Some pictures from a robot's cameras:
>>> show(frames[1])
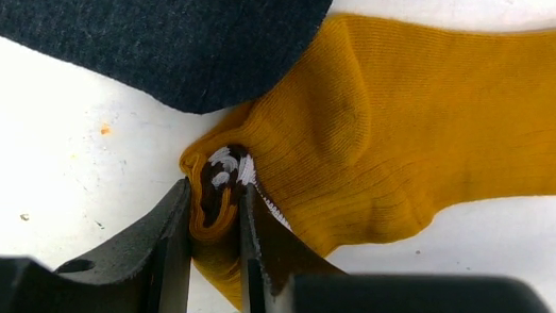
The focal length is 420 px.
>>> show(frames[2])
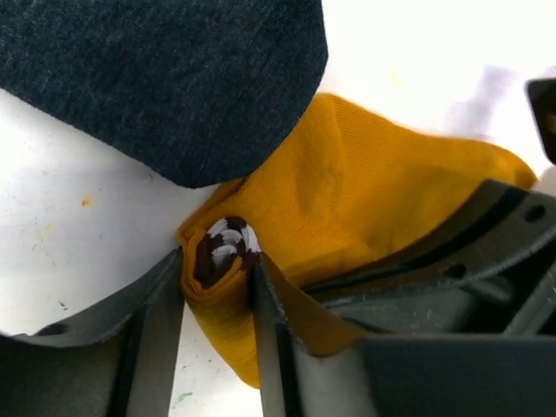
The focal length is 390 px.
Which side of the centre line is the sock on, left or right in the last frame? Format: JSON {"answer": "left"}
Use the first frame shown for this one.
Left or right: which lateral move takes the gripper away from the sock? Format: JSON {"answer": "left"}
